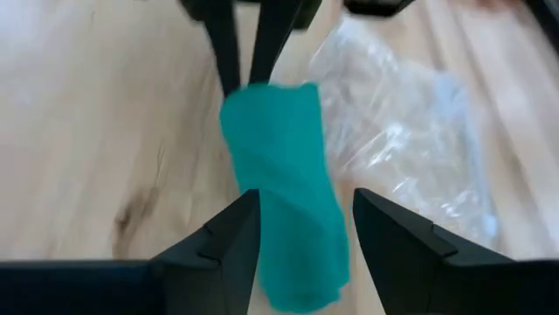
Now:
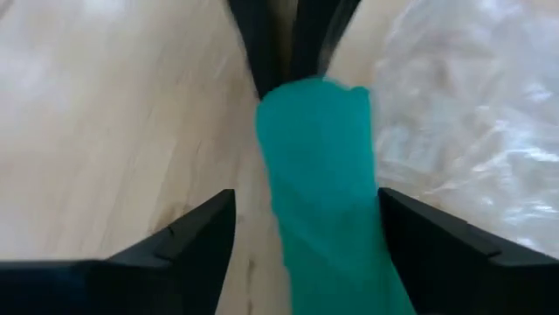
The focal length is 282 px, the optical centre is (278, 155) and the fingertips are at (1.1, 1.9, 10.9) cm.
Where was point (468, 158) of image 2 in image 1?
[367, 149]
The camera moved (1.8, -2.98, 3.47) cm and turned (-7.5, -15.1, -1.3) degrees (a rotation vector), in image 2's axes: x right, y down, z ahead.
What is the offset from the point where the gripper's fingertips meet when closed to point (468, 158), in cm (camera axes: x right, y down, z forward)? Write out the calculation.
Match in image 1: (367, 149)
Lens distortion: small
Corrected for the turn = (367, 149) rotated by (7.5, 15.1, 1.3) degrees = (461, 111)
Disparity in y = 111 − 158 = -47 px
Pixels from centre = 111 − 155 = -44 px
Depth = (focal length × move down − pixels from centre × move ahead) ÷ disparity = (282 × (-2.98) − (-44) × 3.47) ÷ (-47) = (-840.36 − (-152.68)) ÷ (-47) = -687.68 ÷ (-47) = 14.6 cm
Right of the camera = (x − centre x) × depth ÷ focal length = (468 − 278) × 14.6 ÷ 282 = 9.8 cm
Down from the camera = (y − centre y) × depth ÷ focal length = (158 − 155) × 14.6 ÷ 282 = 0.2 cm
Offset = (right, down, depth) − fingertips = (9.8, 0.2, 14.6) − (1.1, 1.9, 10.9) = (8.7, -1.7, 3.7) cm
Would closing now pinch that exact spot? no
